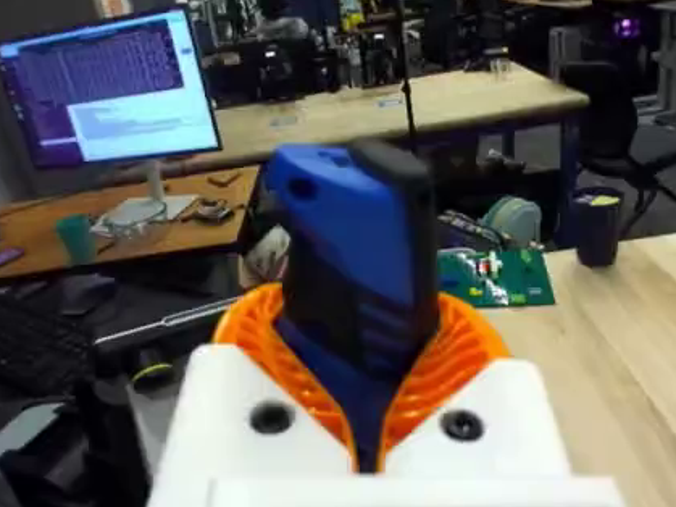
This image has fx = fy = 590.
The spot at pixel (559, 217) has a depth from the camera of 2.29 meters.
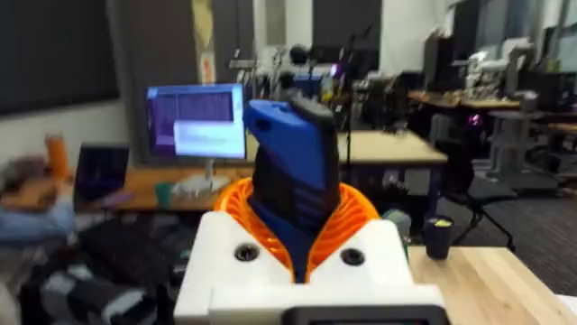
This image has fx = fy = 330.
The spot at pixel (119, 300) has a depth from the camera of 0.45 meters.
